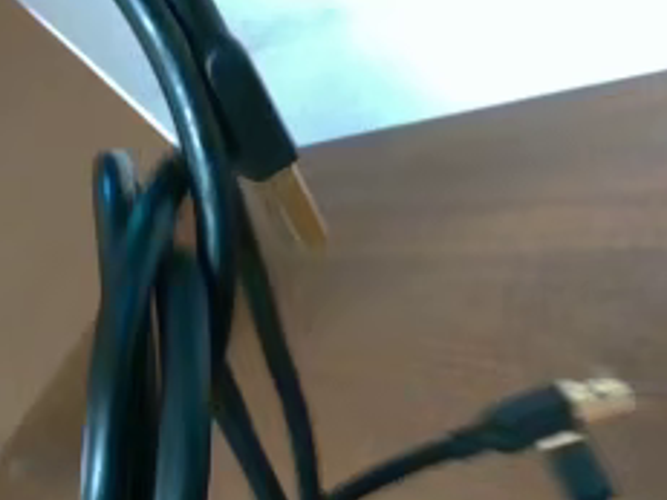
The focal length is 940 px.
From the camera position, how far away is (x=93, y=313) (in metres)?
1.061

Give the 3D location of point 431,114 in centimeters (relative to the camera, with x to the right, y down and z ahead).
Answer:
(7.8, -11.1, 81.2)

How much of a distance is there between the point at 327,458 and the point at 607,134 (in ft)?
0.891

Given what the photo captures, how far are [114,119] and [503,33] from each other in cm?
55.0

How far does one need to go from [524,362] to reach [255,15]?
0.435 meters

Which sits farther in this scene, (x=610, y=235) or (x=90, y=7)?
(x=90, y=7)

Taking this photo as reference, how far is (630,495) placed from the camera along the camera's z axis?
0.428 m

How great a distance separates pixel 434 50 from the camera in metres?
0.744

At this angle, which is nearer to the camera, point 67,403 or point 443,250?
point 443,250

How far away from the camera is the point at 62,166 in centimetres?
105.3

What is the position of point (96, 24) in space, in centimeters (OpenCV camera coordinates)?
(-25.4, -23.9, 100.1)

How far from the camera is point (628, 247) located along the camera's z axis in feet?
1.784

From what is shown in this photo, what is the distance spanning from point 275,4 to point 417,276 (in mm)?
284

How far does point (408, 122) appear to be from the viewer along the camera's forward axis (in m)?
0.841

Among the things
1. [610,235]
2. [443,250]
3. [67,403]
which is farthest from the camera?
[67,403]

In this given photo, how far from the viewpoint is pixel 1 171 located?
3.318ft

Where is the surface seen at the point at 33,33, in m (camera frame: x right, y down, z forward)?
(-0.338, -0.243, 1.045)

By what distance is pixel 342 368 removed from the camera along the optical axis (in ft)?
2.141

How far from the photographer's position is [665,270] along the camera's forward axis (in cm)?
51.3

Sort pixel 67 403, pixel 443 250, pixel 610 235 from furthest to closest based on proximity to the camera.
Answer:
pixel 67 403
pixel 443 250
pixel 610 235

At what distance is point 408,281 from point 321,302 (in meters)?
0.090

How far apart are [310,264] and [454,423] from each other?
0.916 ft
